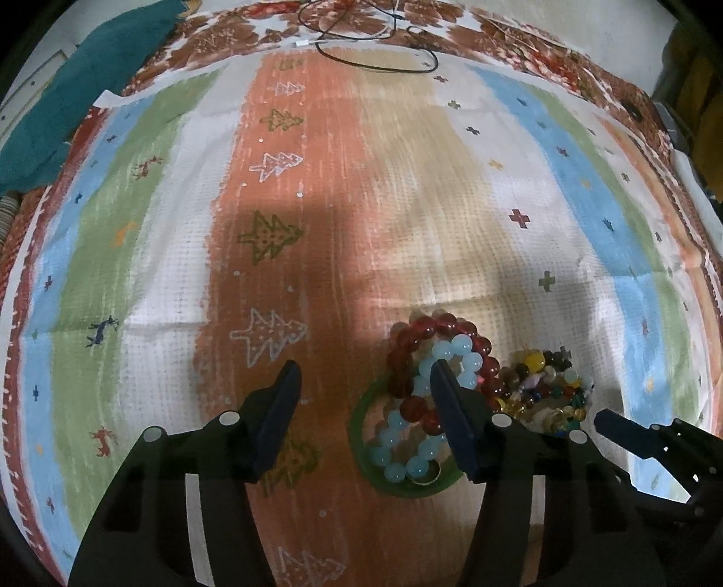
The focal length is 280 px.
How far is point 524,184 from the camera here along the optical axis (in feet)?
0.69

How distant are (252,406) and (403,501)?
101 mm

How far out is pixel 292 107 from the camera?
22.0 cm

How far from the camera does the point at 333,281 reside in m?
0.16

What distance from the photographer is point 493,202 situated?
0.20 meters

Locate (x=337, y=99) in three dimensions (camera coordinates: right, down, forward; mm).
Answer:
(-30, -202, 230)

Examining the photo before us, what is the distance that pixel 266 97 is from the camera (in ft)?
0.74

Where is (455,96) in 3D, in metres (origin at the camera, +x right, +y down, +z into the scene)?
(0.108, -0.243, 0.258)

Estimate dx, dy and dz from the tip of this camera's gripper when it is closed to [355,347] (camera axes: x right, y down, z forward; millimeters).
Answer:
(-6, -8, 19)

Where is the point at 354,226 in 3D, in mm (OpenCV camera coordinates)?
(-7, -46, 177)

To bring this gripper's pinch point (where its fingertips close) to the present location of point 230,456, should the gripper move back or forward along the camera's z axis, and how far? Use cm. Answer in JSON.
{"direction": "back", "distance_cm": 7.0}

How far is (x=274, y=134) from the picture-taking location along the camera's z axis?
0.20m

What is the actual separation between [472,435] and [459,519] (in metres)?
0.10

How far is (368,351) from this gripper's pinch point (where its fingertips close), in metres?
0.02

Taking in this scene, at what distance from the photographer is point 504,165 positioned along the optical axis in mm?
216

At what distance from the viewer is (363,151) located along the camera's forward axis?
0.669 ft

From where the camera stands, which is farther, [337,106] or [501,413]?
[337,106]

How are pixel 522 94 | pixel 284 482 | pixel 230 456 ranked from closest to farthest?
1. pixel 230 456
2. pixel 284 482
3. pixel 522 94

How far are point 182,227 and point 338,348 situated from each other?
0.460 ft

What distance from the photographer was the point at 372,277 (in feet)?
0.54

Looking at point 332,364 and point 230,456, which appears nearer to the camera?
point 230,456

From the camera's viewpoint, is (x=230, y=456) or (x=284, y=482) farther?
(x=284, y=482)

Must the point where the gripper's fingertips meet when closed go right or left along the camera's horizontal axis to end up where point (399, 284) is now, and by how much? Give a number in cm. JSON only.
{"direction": "right", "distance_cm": 2.0}

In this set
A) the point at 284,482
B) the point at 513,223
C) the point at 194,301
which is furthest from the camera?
the point at 513,223

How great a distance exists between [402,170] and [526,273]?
0.400ft

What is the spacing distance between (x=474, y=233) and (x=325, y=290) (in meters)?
0.11

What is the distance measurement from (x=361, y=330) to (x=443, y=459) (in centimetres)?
8.7
